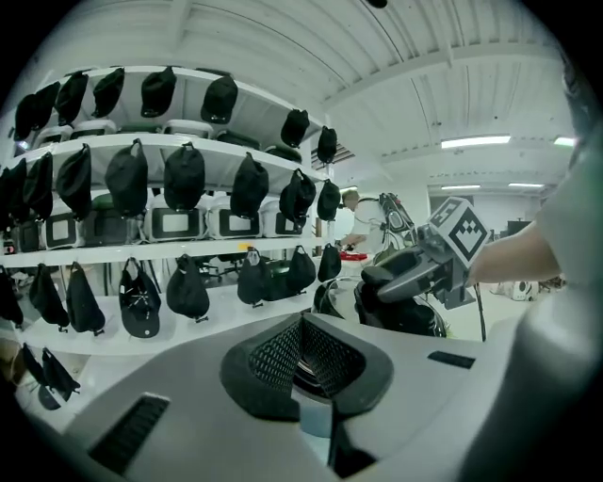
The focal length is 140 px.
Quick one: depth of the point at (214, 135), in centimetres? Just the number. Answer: 60.6
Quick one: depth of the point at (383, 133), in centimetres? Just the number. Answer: 198.1
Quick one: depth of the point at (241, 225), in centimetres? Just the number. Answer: 75.6
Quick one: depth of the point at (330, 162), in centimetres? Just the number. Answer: 88.9
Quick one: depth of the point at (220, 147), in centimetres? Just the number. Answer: 48.1
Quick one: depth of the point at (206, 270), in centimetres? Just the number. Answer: 240.8
